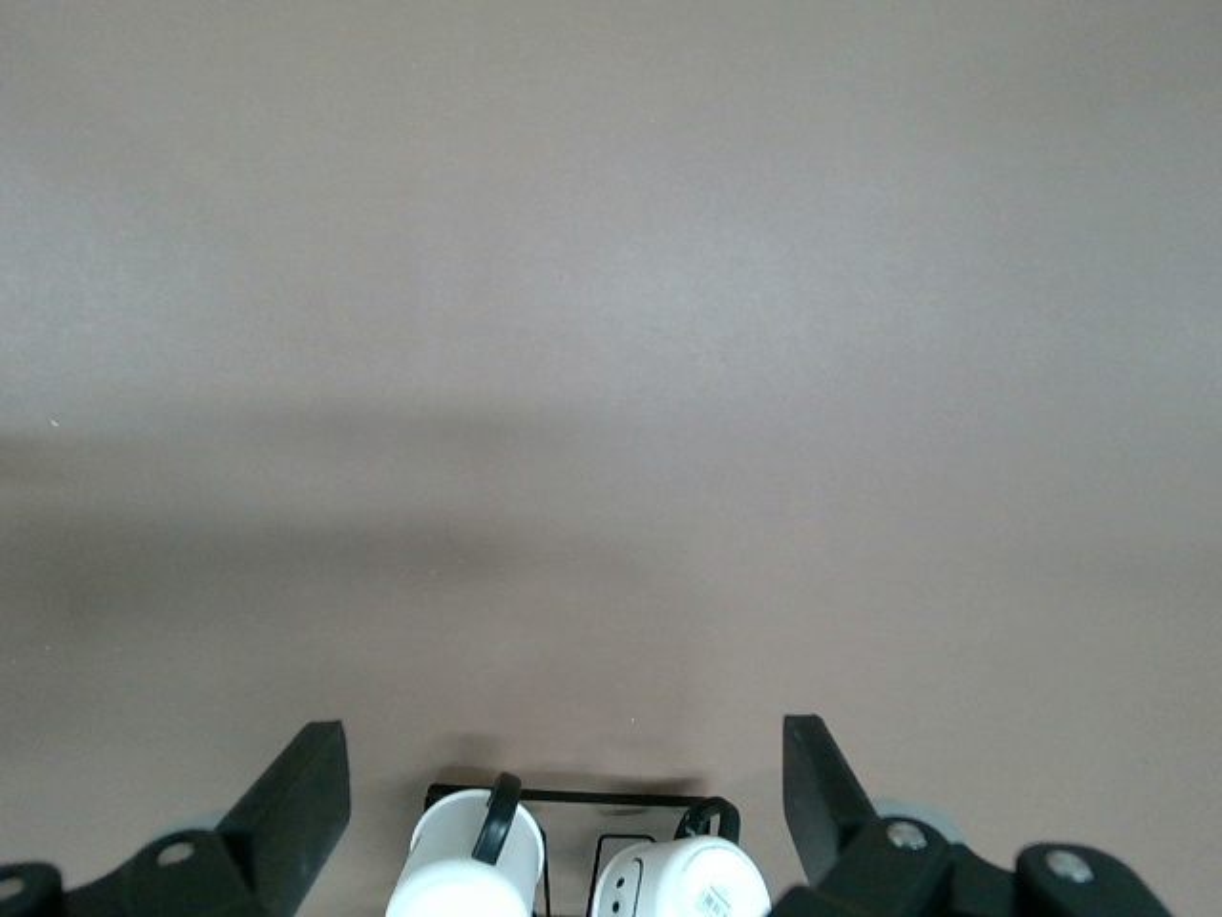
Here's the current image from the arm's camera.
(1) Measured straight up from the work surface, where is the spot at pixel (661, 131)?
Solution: 0.0cm.
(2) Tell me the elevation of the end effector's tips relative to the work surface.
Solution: 38.8cm.
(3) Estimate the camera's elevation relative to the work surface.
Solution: 54.0cm.
